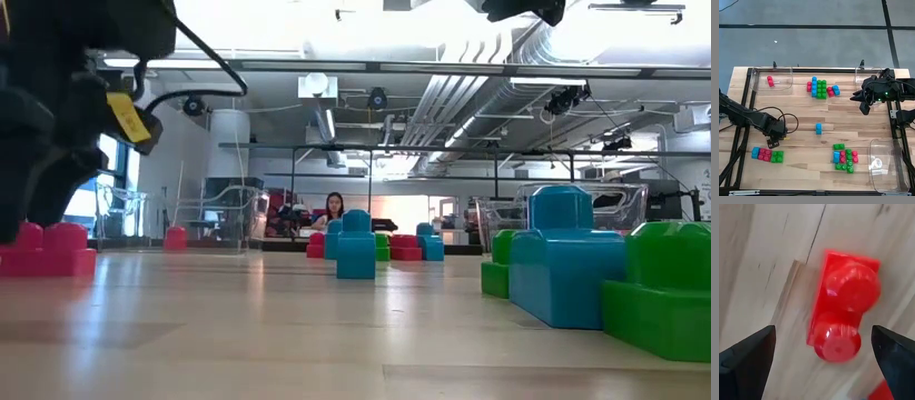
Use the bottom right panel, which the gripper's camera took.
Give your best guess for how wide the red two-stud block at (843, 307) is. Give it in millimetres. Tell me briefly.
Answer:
The estimated width of the red two-stud block at (843, 307) is 28 mm.
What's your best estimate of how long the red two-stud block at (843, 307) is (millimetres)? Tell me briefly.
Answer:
The length of the red two-stud block at (843, 307) is about 63 mm.
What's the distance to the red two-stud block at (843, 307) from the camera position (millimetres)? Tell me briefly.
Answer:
Along the camera's viewing axis, the red two-stud block at (843, 307) is 94 mm out.
